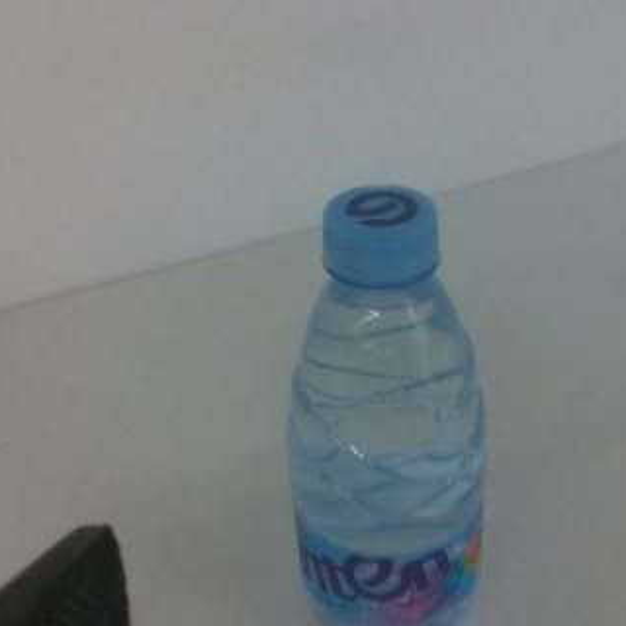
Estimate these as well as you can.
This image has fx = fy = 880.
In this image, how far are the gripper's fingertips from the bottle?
127 mm.
